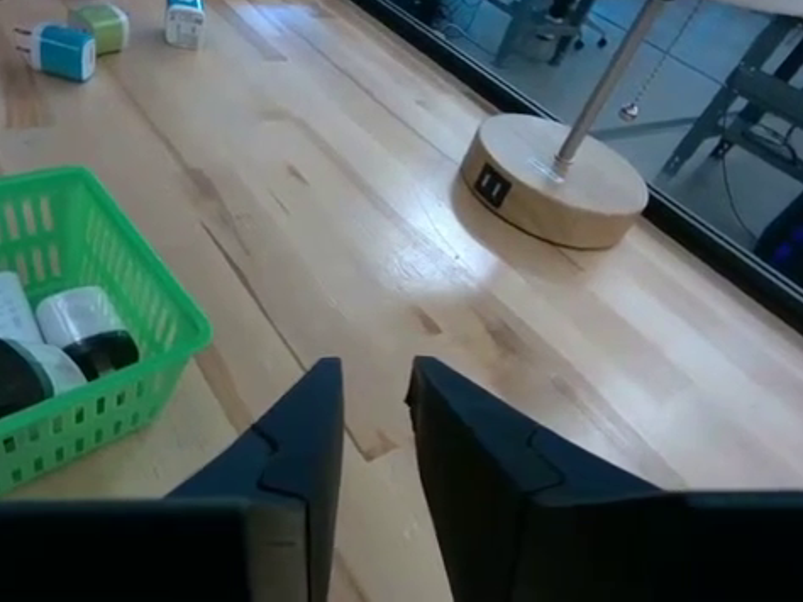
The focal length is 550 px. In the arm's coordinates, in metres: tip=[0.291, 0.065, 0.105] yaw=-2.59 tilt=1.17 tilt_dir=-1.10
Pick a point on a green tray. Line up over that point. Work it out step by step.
Green tray: pixel (39, 226)
Going straight down, the gripper lands at: (300, 591)
Offset right in the image: about -0.127 m
Offset up in the image: about 0.126 m
Image right, in the arm's axes = (cos(yaw), sin(yaw)) = (cos(-2.59), sin(-2.59)) = (-0.852, -0.524)
Image up, in the arm's axes = (-sin(yaw), cos(yaw)) = (0.524, -0.852)
Move = offset right * image right + offset up * image up = -0.127 * (-0.852, -0.524) + 0.126 * (0.524, -0.852) = (0.174, -0.041) m
Goal = tip + move = (0.291, 0.065) + (0.174, -0.041) = (0.465, 0.024) m
Distance to move = sqrt(0.174^2 + (-0.041)^2) = 0.179 m
Already lined up (within 0.02 m)? 0.179 >= 0.02, so no
